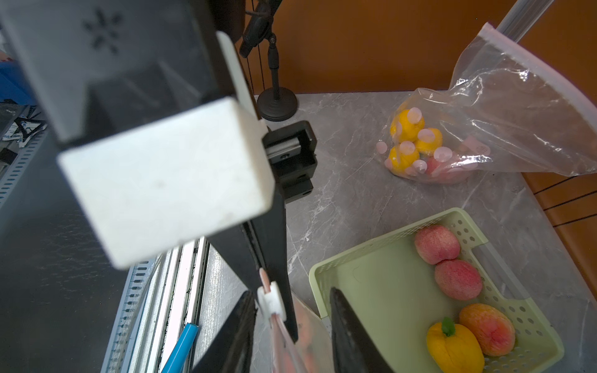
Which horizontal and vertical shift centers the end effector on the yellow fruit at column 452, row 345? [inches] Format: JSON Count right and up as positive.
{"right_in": 9.1, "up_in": -9.5}
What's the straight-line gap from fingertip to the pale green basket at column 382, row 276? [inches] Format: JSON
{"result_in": 14.1}
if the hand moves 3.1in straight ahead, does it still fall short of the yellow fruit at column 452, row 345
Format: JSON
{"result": true}
